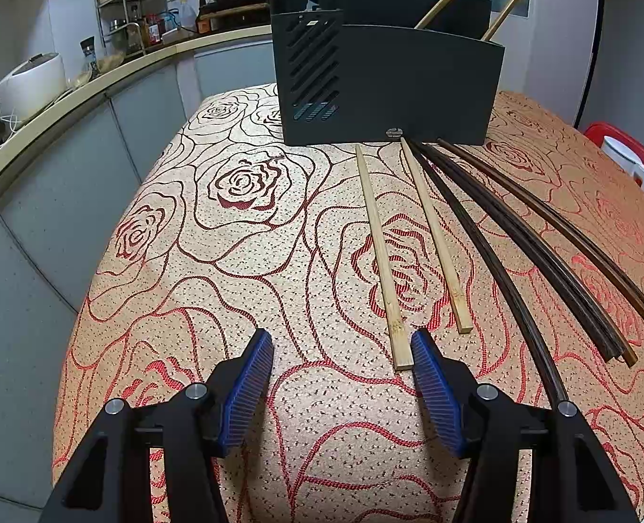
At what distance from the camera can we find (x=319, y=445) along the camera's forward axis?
9.7 cm

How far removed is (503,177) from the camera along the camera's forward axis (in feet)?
0.69

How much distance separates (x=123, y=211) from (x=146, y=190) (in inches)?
21.70

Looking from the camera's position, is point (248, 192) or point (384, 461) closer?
point (384, 461)

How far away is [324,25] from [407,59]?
74 mm

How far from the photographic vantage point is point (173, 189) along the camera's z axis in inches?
8.85

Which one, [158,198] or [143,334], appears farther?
[158,198]

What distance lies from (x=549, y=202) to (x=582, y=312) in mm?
120

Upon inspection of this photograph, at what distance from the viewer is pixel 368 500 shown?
8.0 cm

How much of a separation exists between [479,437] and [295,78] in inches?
10.07

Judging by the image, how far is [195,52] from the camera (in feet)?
2.61

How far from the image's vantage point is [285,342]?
129 millimetres

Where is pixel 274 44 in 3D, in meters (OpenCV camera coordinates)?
(-0.041, -0.174, 0.185)

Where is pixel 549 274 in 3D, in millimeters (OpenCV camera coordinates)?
(138, 8, 138)

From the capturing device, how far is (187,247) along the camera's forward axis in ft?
0.57

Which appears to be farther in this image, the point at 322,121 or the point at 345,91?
the point at 322,121

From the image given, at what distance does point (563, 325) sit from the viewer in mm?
118

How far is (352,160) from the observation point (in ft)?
0.76

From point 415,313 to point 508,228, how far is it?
0.10 m

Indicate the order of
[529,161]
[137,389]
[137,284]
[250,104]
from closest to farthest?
[137,389], [137,284], [529,161], [250,104]

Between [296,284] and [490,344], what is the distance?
0.335 feet

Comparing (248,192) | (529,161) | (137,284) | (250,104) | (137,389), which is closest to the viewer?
(137,389)

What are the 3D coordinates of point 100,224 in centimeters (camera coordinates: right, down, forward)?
(-52.6, -8.7, 54.1)
